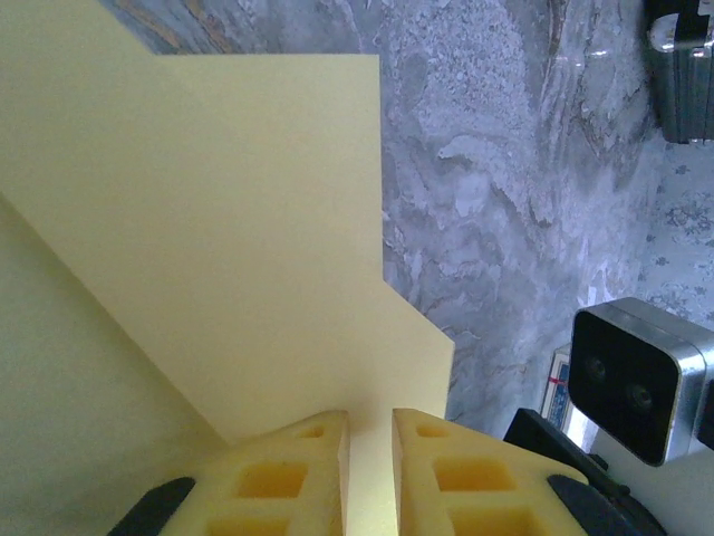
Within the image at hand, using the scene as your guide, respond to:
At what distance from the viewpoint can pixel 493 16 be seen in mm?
137

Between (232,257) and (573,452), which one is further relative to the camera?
(573,452)

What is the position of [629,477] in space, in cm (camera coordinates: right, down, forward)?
(9.9, 7.7, 16.0)

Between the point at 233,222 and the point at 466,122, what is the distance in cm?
9.1

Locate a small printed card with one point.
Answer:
(561, 380)

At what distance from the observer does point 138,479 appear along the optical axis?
7.3 cm

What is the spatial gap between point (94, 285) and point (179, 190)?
0.060 ft

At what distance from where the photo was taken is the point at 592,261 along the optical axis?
0.312 meters

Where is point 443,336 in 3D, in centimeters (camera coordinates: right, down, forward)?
(2.7, 2.2, 14.4)

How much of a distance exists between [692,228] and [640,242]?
4.90 inches

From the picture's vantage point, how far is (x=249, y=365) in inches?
3.14

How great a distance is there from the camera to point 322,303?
0.092 metres

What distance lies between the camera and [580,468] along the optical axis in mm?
159

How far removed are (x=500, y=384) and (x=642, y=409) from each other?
0.260 ft

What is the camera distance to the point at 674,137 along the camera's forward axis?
39.6 cm

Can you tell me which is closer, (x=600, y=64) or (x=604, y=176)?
(x=600, y=64)

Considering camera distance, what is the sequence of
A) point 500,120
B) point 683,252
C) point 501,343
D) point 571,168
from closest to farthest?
point 500,120
point 501,343
point 571,168
point 683,252

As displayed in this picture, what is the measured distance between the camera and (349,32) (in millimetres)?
92
